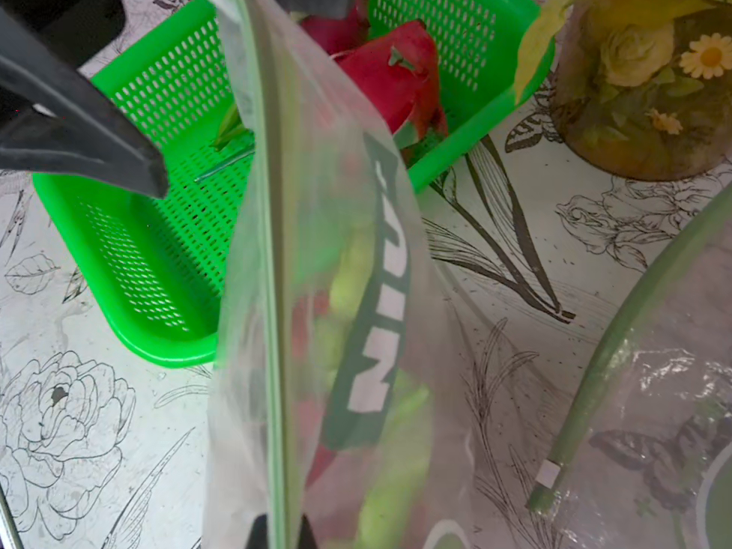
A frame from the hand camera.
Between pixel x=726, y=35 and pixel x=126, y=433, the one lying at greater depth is pixel x=126, y=433.
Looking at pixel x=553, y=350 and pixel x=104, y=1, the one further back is pixel x=553, y=350.
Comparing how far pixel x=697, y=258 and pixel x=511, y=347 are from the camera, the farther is pixel x=511, y=347.
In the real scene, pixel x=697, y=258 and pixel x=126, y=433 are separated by 40.9cm, point to point.
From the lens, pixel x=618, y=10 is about 34.8cm away.
